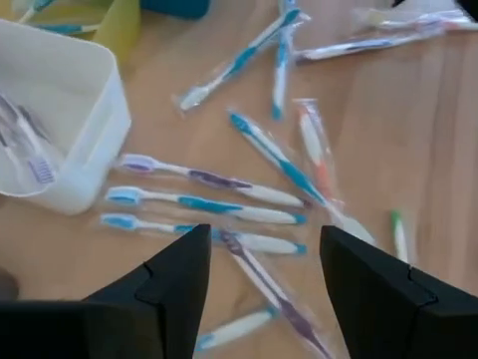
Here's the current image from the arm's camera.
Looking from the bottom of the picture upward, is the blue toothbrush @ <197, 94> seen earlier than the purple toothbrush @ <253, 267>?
no
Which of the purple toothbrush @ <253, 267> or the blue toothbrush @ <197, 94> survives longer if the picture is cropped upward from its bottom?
the blue toothbrush
